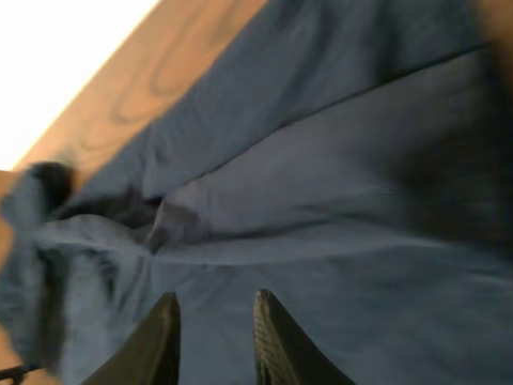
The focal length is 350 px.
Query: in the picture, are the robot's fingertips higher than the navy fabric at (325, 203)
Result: no
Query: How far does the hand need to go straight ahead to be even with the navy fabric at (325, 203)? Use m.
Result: roughly 0.086 m
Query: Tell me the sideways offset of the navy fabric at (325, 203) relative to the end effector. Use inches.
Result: 2.2 in to the right
